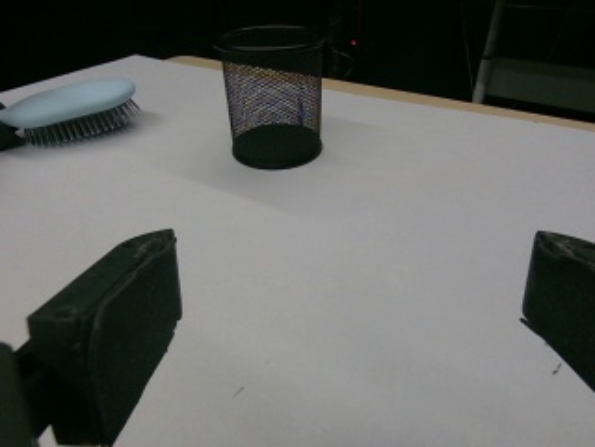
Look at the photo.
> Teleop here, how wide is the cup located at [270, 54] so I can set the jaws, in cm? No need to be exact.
The cup located at [270, 54] is roughly 7 centimetres across.
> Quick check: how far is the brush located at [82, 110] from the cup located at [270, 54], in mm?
The vector from the brush located at [82, 110] to the cup located at [270, 54] has a length of 214 millimetres.
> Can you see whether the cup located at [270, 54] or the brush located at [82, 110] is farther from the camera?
For the cup located at [270, 54] versus the brush located at [82, 110], the deeper object is the brush.
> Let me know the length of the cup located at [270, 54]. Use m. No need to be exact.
In the real world, the longest dimension of the cup located at [270, 54] is about 0.12 metres.
